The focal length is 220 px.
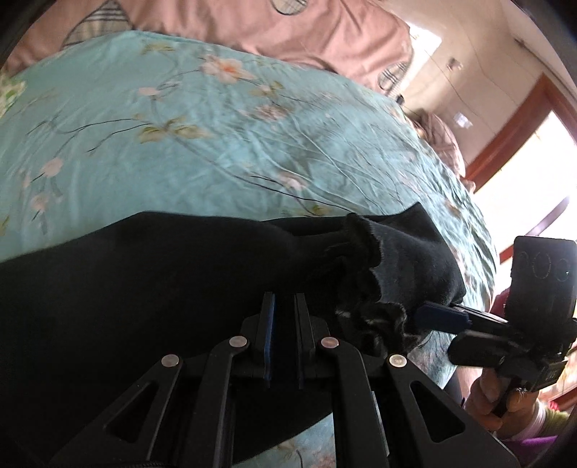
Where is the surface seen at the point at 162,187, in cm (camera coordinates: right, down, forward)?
(-10.1, -4.6, 16.2)

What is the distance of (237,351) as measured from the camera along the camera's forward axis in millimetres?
70

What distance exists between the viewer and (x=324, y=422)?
11.8 cm

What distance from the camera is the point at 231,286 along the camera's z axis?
0.403 ft

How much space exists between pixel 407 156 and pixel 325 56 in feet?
1.177

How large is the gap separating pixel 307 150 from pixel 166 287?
0.767 feet

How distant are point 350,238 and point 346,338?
0.230 ft

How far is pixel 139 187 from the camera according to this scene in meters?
0.153

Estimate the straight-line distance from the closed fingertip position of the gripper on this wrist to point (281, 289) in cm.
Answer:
0.7

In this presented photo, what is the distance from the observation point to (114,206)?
13.6 centimetres

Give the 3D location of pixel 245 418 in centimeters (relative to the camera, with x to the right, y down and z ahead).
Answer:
(-2.2, 10.1, 9.6)

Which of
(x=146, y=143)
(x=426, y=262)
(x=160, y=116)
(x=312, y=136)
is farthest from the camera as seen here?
(x=312, y=136)

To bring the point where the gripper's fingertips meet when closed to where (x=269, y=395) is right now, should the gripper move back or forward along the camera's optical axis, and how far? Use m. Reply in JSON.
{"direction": "back", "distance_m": 0.023}

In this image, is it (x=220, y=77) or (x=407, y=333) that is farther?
(x=220, y=77)

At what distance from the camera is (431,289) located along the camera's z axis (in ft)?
0.477

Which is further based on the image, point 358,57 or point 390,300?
point 358,57

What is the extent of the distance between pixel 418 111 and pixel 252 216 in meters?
1.607

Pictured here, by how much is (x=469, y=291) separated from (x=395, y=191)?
0.644 ft

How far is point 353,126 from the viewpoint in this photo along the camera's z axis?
35.5 cm

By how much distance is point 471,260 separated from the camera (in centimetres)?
29.5

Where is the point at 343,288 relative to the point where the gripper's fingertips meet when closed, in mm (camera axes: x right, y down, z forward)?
(40, -4, 14)

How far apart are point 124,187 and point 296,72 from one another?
0.473 metres

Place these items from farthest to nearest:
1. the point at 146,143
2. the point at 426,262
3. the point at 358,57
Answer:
the point at 358,57, the point at 146,143, the point at 426,262

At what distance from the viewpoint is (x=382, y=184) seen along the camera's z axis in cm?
28.4

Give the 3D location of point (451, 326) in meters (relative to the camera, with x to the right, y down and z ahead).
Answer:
(0.125, 0.063, 0.122)

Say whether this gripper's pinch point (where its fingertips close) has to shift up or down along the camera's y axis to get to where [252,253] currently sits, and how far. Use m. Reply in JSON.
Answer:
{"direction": "up", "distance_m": 0.028}

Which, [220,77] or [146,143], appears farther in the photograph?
[220,77]
